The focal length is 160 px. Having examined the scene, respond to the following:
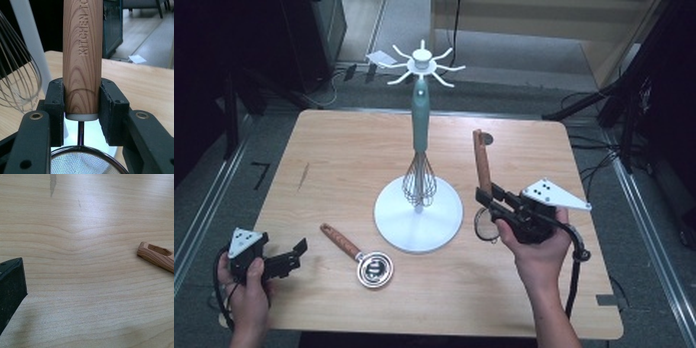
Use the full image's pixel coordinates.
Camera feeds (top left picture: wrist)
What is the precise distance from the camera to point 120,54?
6.501 ft

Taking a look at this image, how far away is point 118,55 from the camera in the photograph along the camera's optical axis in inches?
77.37

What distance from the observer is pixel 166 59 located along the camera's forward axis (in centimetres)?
174.0

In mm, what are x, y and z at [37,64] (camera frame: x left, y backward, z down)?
(67, -207, -30)

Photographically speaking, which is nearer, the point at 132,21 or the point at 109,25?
the point at 109,25

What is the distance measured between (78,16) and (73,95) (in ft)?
0.15

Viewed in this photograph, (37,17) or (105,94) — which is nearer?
(105,94)

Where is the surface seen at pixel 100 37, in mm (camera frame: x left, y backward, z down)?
(-8, -94, -29)

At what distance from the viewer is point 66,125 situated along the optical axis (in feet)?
1.08

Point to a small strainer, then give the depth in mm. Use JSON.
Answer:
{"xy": [82, 54], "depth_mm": 91}

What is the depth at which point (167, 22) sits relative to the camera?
2.57 meters

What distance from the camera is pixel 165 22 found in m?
2.60

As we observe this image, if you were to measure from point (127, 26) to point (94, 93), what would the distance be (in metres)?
2.92

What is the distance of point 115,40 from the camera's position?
1984 mm

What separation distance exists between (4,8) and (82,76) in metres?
1.24

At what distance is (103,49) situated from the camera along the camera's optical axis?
171.5 cm

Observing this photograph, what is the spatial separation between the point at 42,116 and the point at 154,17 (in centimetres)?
327.9

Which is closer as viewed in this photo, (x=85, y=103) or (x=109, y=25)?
(x=85, y=103)
